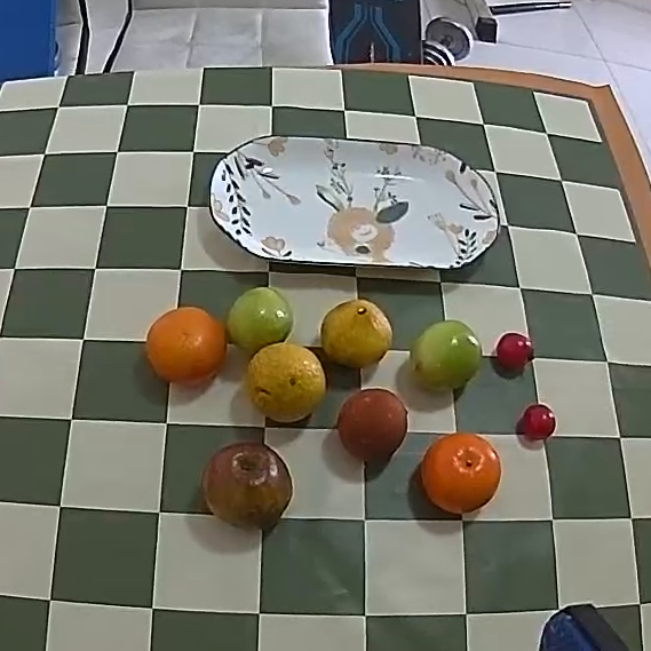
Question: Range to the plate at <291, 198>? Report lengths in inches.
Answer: That's 25.6in.

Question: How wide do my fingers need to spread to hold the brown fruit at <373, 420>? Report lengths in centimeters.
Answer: Something like 5.4cm.

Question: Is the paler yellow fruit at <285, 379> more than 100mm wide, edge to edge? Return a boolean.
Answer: False

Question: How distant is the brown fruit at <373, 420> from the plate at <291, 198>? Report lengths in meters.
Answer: Best guess: 0.252m.

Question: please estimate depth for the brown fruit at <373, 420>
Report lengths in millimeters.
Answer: The depth is 516mm.

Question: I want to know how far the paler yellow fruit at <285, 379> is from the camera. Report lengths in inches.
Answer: 20.5in or so.

